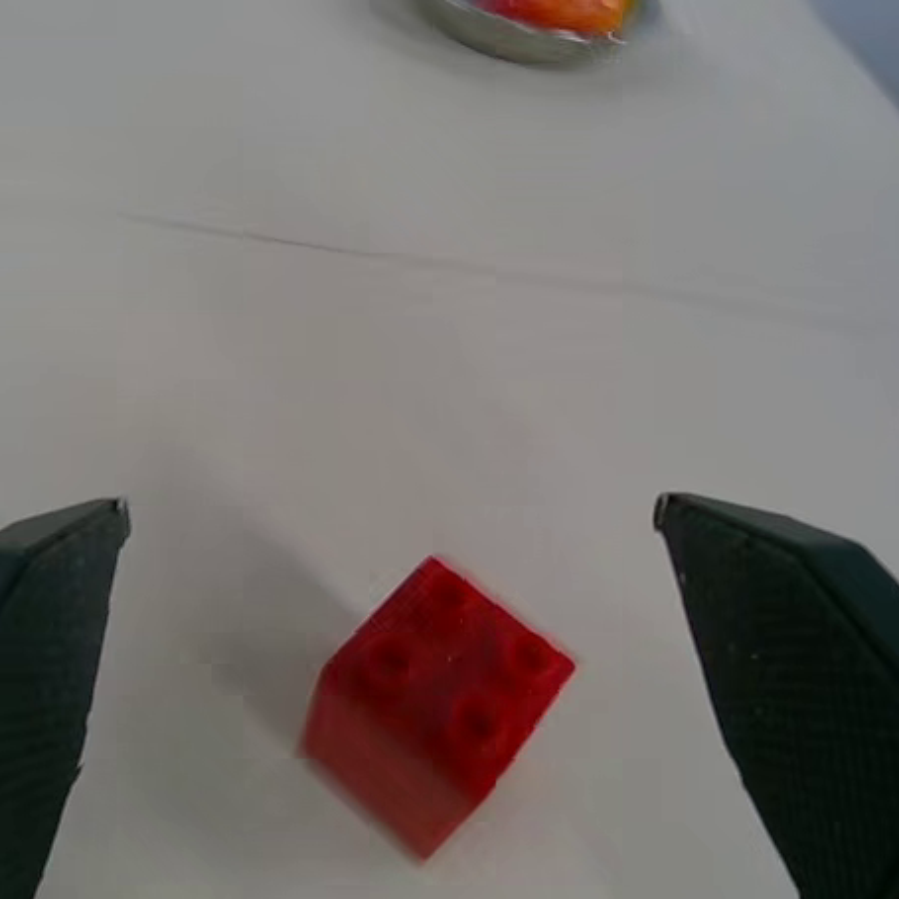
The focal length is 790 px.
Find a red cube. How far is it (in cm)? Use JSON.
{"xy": [439, 702], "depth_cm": 12.5}
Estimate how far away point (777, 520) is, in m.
0.082
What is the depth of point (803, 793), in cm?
7.2
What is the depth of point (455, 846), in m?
0.144
